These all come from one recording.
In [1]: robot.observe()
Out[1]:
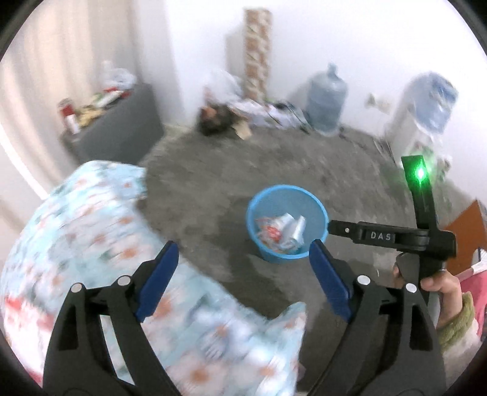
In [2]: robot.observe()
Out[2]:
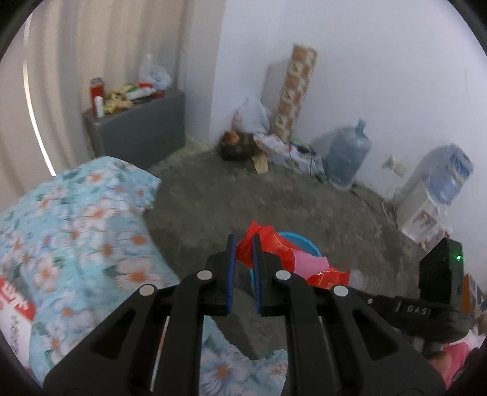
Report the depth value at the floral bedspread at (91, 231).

216 mm

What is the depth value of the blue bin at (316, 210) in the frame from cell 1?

574 mm

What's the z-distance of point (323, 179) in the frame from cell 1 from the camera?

905 mm

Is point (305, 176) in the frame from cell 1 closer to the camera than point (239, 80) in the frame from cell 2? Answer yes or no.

yes

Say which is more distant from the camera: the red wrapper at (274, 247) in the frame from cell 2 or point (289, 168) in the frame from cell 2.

point (289, 168) in the frame from cell 2

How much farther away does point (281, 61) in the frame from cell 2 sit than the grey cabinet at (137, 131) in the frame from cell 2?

326 mm

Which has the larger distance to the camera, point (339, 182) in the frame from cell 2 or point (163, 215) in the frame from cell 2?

point (339, 182) in the frame from cell 2

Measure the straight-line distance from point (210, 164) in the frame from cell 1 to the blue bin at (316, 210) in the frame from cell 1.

623 mm

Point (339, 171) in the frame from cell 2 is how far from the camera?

1133 mm

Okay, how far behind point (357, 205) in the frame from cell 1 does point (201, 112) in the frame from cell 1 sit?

325 mm

